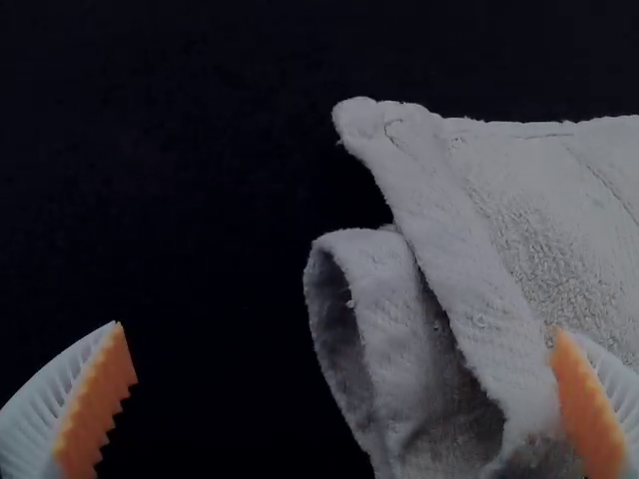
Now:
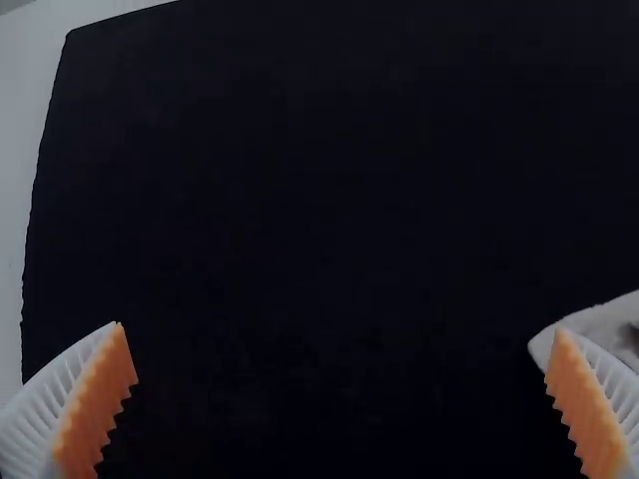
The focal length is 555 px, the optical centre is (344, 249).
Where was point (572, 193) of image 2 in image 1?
out of view
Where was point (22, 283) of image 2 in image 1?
out of view
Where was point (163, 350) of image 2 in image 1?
[38, 80]
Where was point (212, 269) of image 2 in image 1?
out of view
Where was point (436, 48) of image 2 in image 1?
out of view
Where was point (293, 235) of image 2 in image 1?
out of view
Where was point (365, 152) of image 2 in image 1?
out of view
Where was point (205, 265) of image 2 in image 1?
out of view
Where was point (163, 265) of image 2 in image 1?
out of view
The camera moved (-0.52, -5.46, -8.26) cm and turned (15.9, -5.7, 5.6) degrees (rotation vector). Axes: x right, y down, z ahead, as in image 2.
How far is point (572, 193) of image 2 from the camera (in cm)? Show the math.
In image 1: out of view, so can't triangulate
Depth ≈ 34.0 cm
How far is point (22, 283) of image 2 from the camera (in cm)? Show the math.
In image 1: out of view, so can't triangulate
Depth ≈ 28.7 cm
